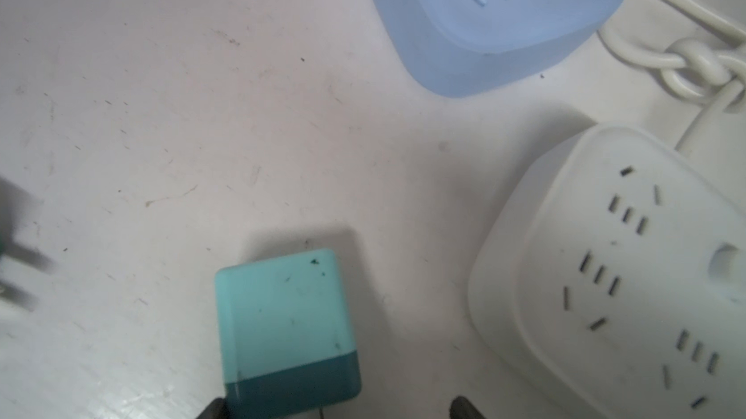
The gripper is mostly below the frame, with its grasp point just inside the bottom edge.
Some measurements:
1. Sideways and up-down adjustment to point the claw at the white socket block located at (636, 279)? Report lengths in inches. Reply in plain English.
That's 4.1 in right and 1.2 in up.
2. Looking at the image, is the two-tone teal plug located at (285, 339) situated on the gripper's left or right? Reply in plain English.
Left, I think.
3. does the blue socket block located at (503, 29) fall within 10 in of gripper tips
True or false?
true
4. please estimate depth for the white socket block located at (636, 279)
Report lengths in inches. Reply in plain English.
I'd say 4.1 in.
5. how far forward along the gripper's pointing direction is the two-tone teal plug located at (285, 339) relative to the finger tips
Report lengths in inches. Reply in plain English.
About 0.3 in.
6. Operator here: in the gripper camera, should I jog up or down to aim at the two-tone teal plug located at (285, 339)? Reply in plain English.
Move the hand up.
